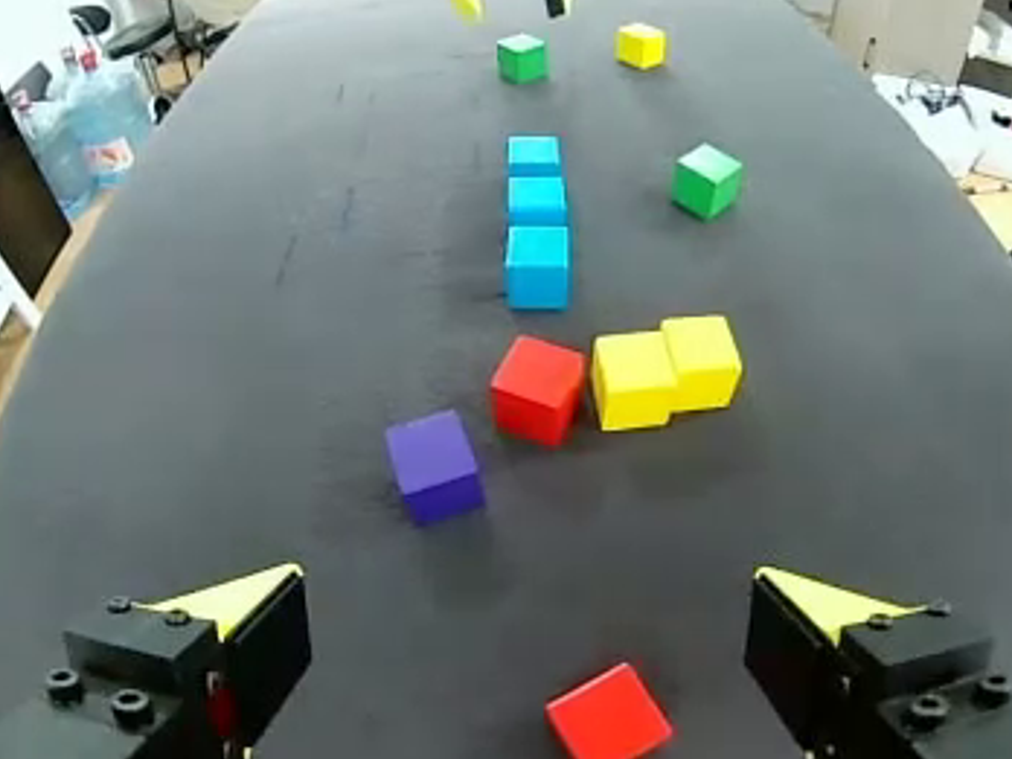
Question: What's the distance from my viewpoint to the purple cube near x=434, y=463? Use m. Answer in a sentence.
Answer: Seen from the camera, the purple cube near x=434, y=463 lies at a depth of 0.226 m.

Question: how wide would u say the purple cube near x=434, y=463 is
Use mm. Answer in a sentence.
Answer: The estimated width of the purple cube near x=434, y=463 is 30 mm.

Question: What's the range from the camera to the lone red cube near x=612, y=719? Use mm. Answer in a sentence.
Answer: The z-distance from the camera to the lone red cube near x=612, y=719 is 166 mm.

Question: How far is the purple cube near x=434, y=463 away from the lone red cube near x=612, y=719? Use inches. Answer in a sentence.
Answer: The real-world distance between the purple cube near x=434, y=463 and the lone red cube near x=612, y=719 is approximately 4.4 in.

